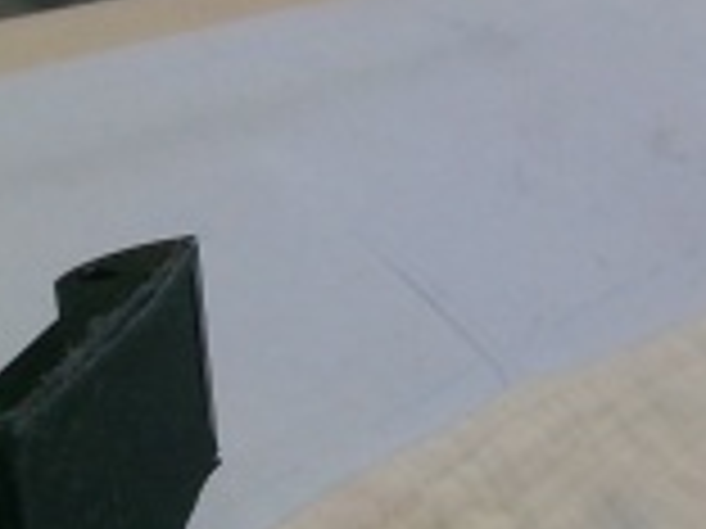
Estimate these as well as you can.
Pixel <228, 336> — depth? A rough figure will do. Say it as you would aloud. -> Eleven inches
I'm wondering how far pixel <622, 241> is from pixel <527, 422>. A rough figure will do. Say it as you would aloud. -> Four inches
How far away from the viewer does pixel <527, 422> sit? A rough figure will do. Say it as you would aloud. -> Nine inches
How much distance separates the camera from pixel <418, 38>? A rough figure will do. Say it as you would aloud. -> Sixteen inches
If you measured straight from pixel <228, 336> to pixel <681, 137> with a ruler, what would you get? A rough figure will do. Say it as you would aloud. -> Eight inches
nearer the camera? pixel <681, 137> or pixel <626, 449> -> Pixel <626, 449>
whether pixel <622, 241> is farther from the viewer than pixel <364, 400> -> Yes
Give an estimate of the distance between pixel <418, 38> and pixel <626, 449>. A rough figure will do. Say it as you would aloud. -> Nine inches
